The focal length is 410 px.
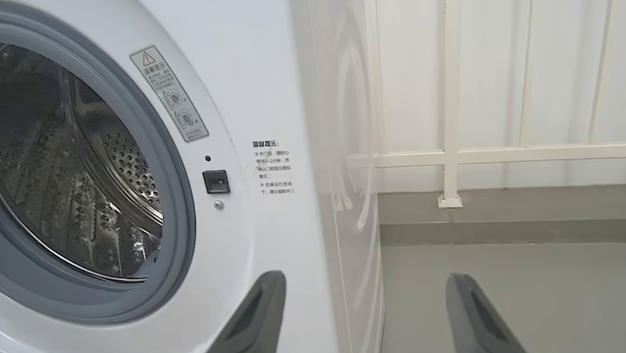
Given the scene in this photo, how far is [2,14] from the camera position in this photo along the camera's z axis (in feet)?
1.179

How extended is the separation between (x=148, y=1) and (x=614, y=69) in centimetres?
104.2

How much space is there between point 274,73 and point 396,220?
81.5cm

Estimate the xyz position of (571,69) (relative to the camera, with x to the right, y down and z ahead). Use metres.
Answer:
(0.623, -0.260, 0.937)

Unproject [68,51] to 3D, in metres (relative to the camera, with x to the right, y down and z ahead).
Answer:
(-0.200, -0.102, 0.359)

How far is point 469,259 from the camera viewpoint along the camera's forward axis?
38.42 inches

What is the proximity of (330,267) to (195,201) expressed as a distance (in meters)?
0.140

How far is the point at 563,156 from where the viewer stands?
99.0cm

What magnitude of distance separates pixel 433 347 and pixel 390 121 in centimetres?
58.1

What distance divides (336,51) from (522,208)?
0.844 m

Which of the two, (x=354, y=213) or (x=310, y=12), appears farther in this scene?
(x=354, y=213)

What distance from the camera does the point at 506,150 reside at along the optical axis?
1.012m

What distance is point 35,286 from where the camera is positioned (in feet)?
1.619

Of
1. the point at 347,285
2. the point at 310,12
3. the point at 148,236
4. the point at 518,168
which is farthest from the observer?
the point at 518,168

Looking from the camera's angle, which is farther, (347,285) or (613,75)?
(613,75)

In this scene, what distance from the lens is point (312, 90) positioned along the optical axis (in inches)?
13.00

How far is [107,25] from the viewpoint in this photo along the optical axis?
1.133 feet

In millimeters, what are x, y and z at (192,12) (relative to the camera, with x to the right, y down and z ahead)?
(-85, -117, 309)

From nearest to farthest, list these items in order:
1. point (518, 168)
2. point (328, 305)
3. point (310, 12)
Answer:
point (310, 12)
point (328, 305)
point (518, 168)

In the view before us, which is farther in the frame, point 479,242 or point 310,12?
point 479,242

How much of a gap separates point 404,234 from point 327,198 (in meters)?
0.748

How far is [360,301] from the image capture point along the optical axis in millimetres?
503

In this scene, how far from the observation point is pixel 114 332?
475 millimetres
